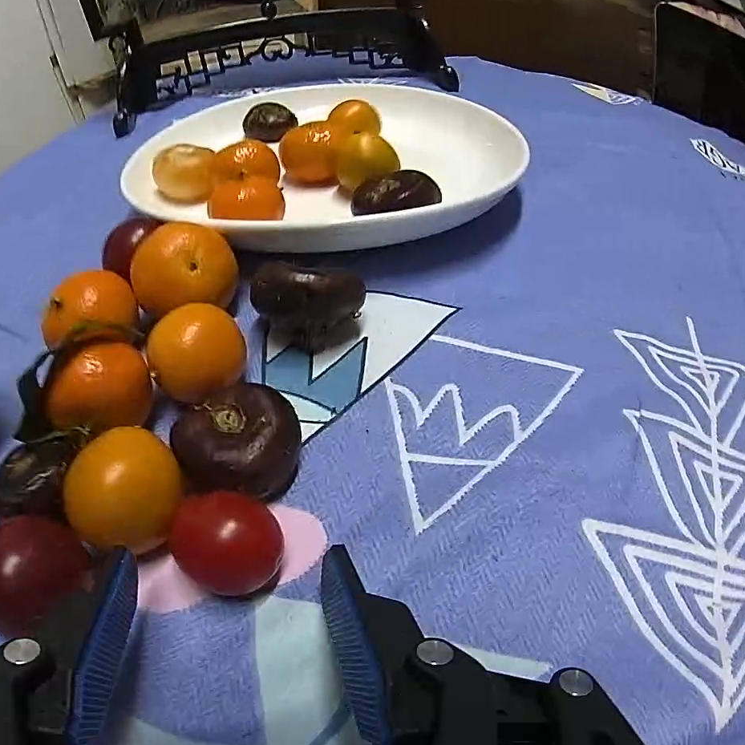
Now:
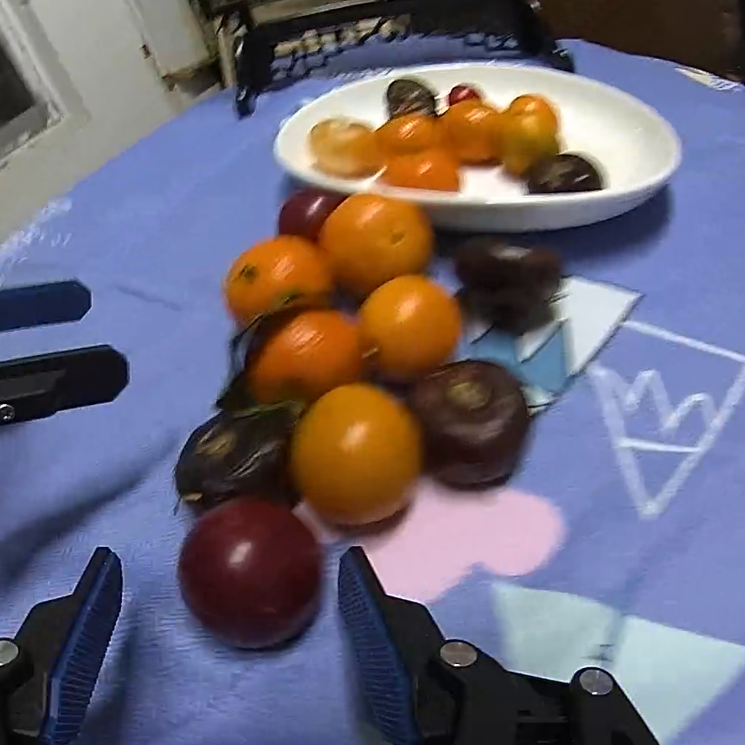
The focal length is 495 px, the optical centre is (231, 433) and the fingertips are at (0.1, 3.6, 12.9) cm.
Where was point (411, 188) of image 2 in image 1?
[226, 216]
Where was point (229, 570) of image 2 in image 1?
[3, 578]
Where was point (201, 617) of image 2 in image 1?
out of view
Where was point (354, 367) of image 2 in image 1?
[133, 394]
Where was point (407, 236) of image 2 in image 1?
[203, 265]
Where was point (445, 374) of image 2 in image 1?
[214, 400]
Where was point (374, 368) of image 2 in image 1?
[163, 392]
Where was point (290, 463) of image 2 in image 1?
[69, 482]
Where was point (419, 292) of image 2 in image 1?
[203, 320]
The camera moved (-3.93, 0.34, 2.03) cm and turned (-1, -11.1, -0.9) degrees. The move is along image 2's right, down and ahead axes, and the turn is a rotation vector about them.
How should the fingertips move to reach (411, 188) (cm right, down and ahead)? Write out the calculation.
Same point in image 1: (226, 216)
Lens distortion: too large to triangulate
Depth by eye ≈ 19.8 cm
Right of the camera ≈ 8.3 cm
Down from the camera ≈ -11.3 cm
Offset = (right, down, depth) − fingertips = (8.3, -11.3, 19.8) − (0.1, 3.6, 12.9) = (8.2, -14.9, 6.9) cm
Between the fingers? no
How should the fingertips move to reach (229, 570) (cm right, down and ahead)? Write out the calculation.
Same point in image 1: (3, 578)
Lens distortion: too large to triangulate
Depth by eye ≈ 11.2 cm
Right of the camera = (x − centre x) × depth ÷ focal length = (229 − 231) × 11.2 ÷ 495 = 0.0 cm
Down from the camera = (y − centre y) × depth ÷ focal length = (570 − 433) × 11.2 ÷ 495 = 3.1 cm
Offset = (right, down, depth) − fingertips = (0.0, 3.1, 11.2) − (0.1, 3.6, 12.9) = (-0.1, -0.5, -1.7) cm
Between the fingers? yes
